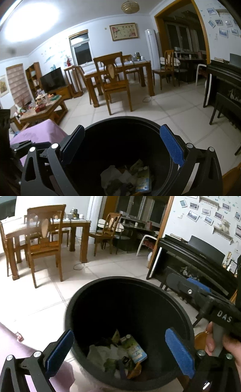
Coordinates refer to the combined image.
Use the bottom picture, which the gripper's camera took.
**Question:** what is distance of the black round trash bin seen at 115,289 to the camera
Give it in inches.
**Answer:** 12.7 inches

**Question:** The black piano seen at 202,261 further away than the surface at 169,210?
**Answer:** No

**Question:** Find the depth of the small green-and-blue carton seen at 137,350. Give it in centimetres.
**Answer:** 35.0 centimetres

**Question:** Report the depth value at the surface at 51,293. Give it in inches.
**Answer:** 49.0 inches

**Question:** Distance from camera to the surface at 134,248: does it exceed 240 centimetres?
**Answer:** Yes

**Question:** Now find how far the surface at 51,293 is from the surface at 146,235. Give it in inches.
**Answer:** 96.6 inches

